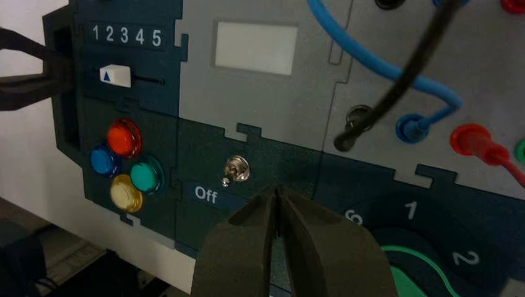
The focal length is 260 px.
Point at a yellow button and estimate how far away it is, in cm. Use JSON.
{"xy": [126, 196], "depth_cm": 20.9}
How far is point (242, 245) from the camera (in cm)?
7.6
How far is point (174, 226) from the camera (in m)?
0.205
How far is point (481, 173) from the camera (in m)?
0.114
